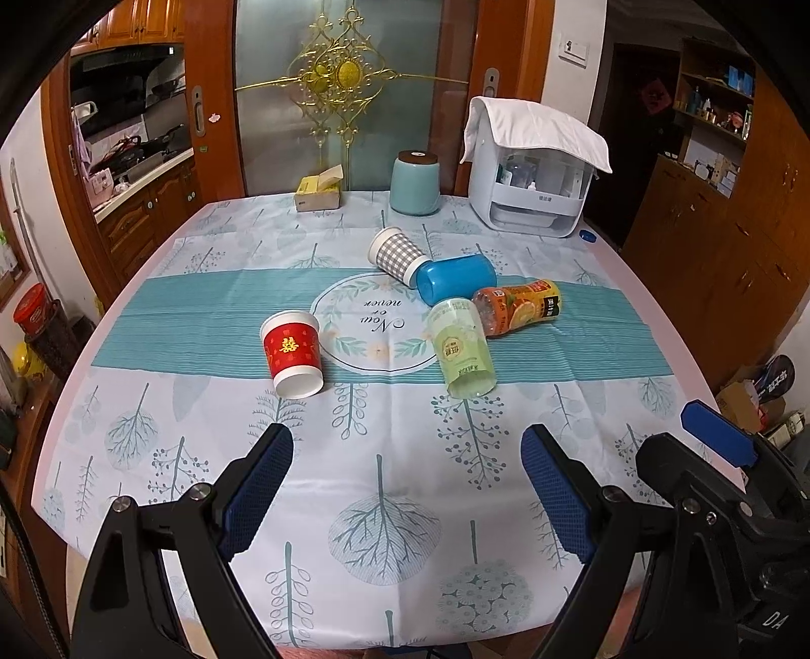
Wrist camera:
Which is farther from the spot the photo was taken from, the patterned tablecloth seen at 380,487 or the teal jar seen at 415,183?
the teal jar
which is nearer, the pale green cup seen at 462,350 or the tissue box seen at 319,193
the pale green cup
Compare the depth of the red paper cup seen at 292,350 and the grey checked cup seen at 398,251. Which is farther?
the grey checked cup
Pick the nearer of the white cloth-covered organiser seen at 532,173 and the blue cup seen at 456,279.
the blue cup
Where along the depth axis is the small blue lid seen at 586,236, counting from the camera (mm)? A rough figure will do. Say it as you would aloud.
six hundred eighty-three millimetres
